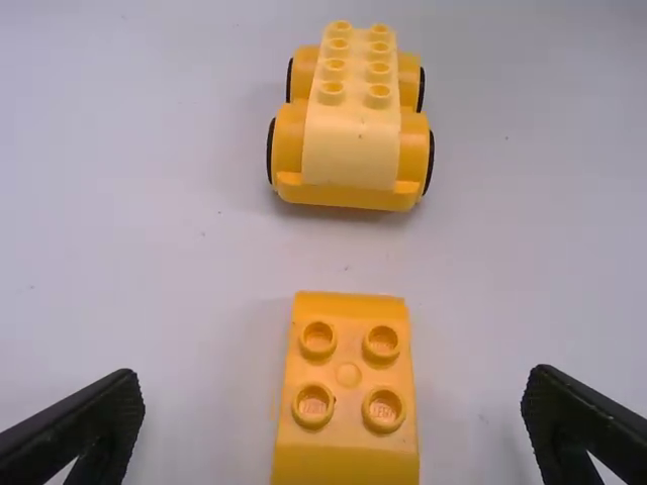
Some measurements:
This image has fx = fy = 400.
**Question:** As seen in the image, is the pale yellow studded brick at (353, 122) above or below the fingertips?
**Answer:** Above.

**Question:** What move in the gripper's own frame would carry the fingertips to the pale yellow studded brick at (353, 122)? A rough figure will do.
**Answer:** Right: 0.01 metres / up: 0.05 metres / forward: 0.07 metres.

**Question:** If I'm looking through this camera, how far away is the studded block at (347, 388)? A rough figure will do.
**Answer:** Approximately 0.09 metres.

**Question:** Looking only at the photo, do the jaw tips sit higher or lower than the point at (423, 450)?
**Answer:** Higher.

